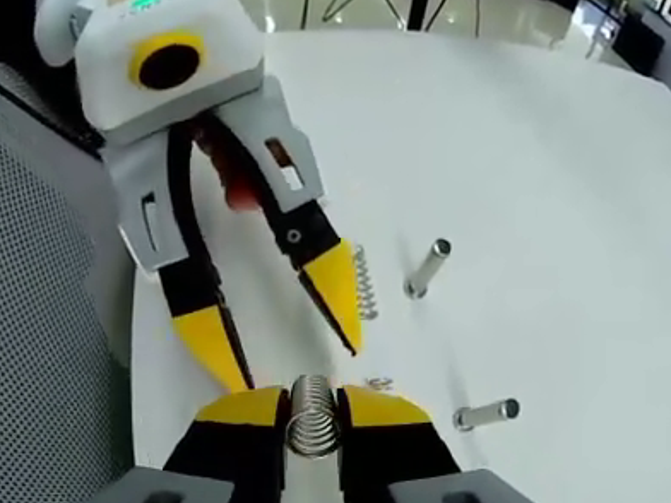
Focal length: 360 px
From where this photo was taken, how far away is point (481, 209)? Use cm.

Looking through the camera, point (481, 209) is about 29.9 cm away.

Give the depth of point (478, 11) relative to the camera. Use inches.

Point (478, 11) has a depth from the camera of 97.4 in.

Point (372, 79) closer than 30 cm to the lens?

no

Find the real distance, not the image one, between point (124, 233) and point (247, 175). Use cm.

The distance from point (124, 233) to point (247, 175) is 6.2 cm.

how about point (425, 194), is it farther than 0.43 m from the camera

no

